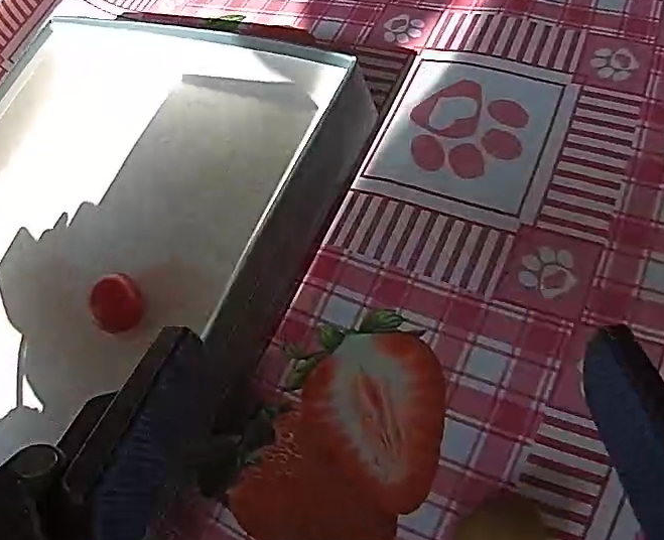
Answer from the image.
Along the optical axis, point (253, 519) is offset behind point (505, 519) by 4.1 centimetres.
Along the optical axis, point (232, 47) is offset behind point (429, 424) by 6.1 centimetres.
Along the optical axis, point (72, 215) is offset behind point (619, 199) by 8.2 centimetres.
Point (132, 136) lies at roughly 28.3 centimetres from the camera.
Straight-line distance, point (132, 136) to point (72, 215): 4.8 centimetres.
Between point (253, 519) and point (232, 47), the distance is 18.5 centimetres.
